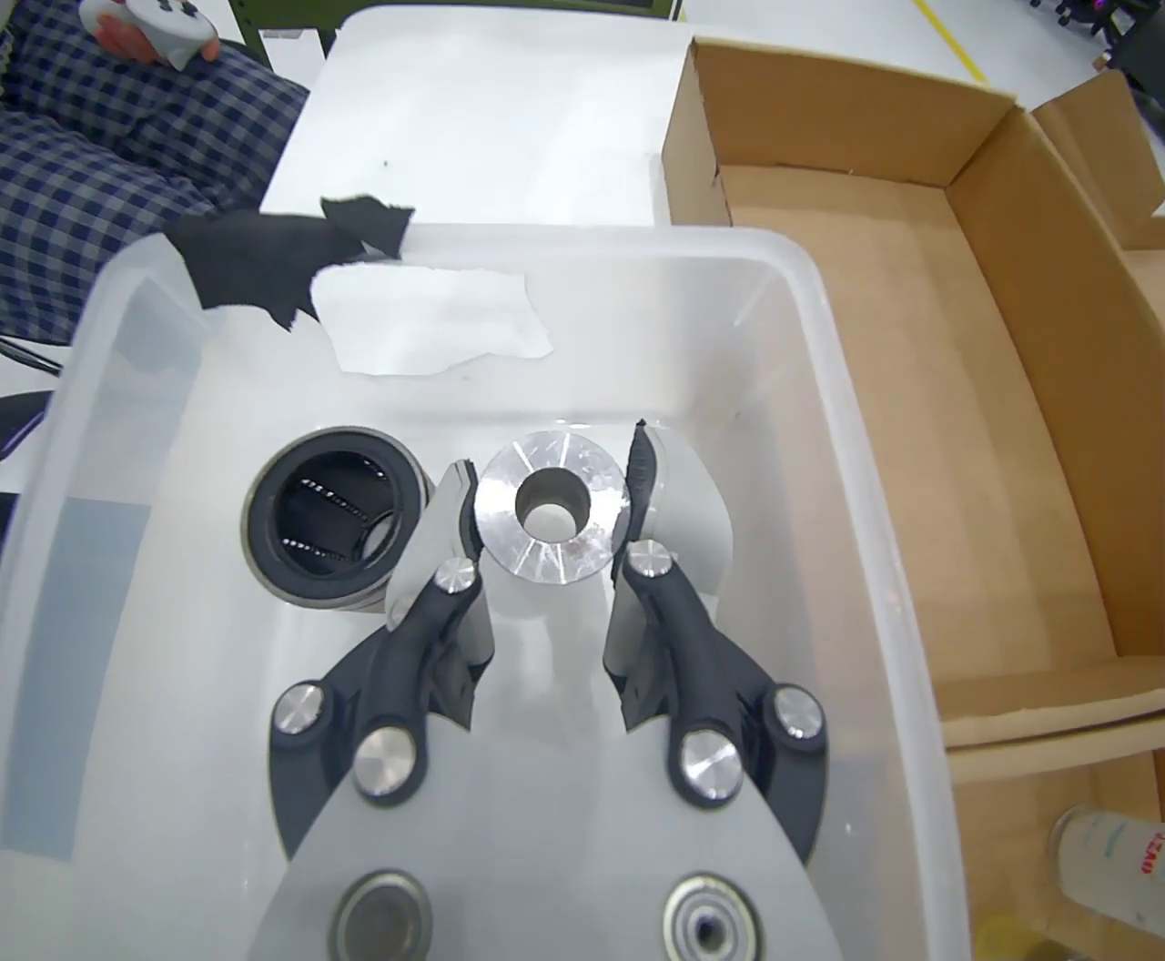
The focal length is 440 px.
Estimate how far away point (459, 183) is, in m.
0.262
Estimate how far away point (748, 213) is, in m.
0.259
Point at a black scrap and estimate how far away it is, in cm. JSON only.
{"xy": [266, 261], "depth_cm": 11.7}
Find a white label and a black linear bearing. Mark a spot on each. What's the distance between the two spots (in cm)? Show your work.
White label: pixel (428, 318), depth ≈ 14.1 cm
Black linear bearing: pixel (330, 520), depth ≈ 14.7 cm
Difference in the image plane ≈ 7.5 cm
Depth difference = 14.7 − 14.1 = 0.6 cm
Distance = √(difference in the image plane² + depth difference²) = √(7.5² + 0.6²) = 7.5 cm
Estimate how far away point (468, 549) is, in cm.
10.0
